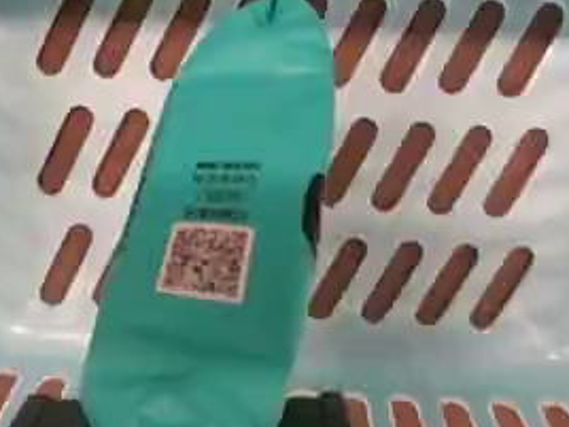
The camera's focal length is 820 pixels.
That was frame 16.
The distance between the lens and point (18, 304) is 33.2 centimetres.
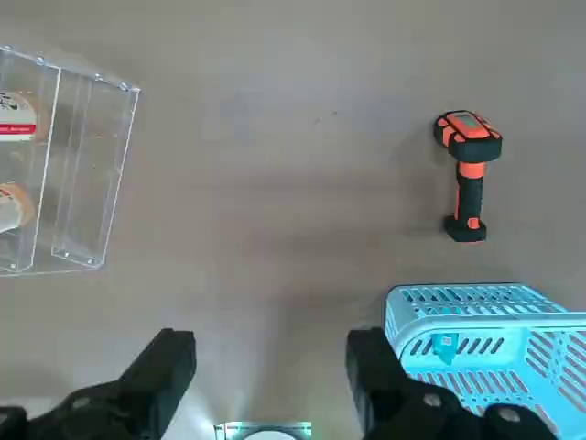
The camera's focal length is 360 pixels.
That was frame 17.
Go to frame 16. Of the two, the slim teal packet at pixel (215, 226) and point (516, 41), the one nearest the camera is the slim teal packet at pixel (215, 226).
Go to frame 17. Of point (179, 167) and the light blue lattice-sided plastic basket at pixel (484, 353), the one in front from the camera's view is point (179, 167).
